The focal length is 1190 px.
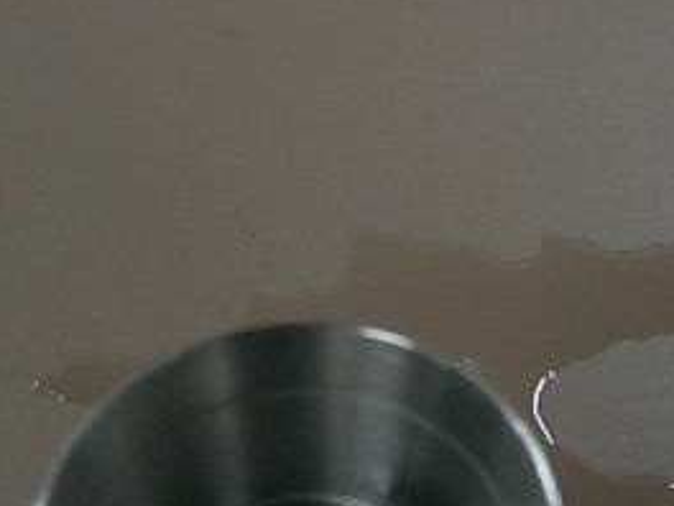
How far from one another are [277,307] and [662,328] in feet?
0.29

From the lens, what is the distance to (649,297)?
283 mm

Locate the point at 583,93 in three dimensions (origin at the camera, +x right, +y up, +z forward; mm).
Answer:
(71, 46, 339)

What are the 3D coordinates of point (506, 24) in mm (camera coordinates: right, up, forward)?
(53, 71, 363)

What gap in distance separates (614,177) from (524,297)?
0.168 ft

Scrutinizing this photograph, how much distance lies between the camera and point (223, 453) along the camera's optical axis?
131 millimetres

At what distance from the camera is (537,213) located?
0.30m

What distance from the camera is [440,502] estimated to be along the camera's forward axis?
0.13 metres

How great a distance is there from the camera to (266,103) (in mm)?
337

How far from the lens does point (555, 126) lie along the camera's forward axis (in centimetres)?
32.8

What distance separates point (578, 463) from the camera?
0.25 m

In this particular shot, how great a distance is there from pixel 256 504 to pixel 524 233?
17.5 centimetres

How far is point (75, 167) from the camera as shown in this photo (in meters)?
0.32

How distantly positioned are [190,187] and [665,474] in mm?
139

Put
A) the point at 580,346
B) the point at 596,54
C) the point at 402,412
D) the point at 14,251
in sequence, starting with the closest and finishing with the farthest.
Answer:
the point at 402,412, the point at 580,346, the point at 14,251, the point at 596,54

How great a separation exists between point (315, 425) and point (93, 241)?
0.587 feet

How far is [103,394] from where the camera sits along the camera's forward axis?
0.872 ft

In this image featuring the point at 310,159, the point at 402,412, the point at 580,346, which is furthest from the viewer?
the point at 310,159

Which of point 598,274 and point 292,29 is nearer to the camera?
point 598,274

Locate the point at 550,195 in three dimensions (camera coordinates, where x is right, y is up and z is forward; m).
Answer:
(0.056, 0.015, 0.309)

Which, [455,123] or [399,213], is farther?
[455,123]

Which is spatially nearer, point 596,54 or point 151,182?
point 151,182

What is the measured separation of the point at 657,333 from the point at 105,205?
0.14m
